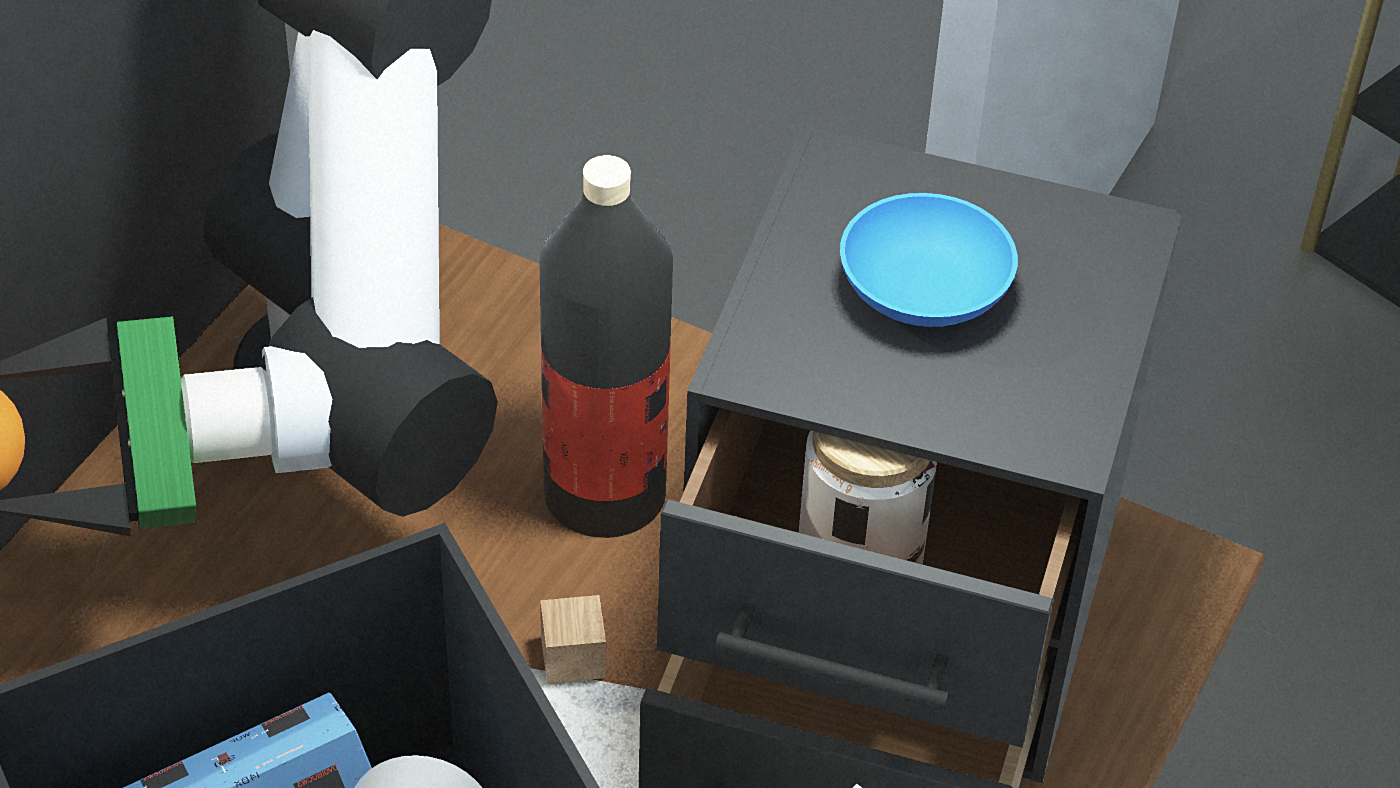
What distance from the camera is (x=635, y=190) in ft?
10.22

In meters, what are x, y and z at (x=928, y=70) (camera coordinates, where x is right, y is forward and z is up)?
(0.277, 3.276, 0.392)

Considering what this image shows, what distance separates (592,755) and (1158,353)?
1334mm

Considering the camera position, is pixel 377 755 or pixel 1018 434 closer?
pixel 1018 434

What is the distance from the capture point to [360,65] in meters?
1.75

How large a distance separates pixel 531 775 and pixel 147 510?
31.0 centimetres

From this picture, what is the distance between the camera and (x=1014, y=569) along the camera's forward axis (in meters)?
1.71

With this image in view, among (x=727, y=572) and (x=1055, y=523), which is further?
(x=1055, y=523)

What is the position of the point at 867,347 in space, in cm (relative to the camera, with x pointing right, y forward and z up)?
(10.2, 164.9, 2.8)

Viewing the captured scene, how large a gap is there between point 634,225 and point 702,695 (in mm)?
322

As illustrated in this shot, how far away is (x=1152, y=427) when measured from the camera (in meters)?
2.89

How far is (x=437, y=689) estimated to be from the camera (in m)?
1.74

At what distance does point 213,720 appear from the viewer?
65.05 inches

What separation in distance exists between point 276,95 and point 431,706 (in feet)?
1.93

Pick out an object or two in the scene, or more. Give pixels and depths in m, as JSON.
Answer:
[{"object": "bowl", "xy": [928, 259], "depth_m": 1.698}, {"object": "cube", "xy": [573, 639], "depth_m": 1.807}]

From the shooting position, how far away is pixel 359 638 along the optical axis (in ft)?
5.46

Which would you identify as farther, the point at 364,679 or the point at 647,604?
the point at 647,604

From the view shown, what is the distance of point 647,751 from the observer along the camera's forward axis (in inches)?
66.40
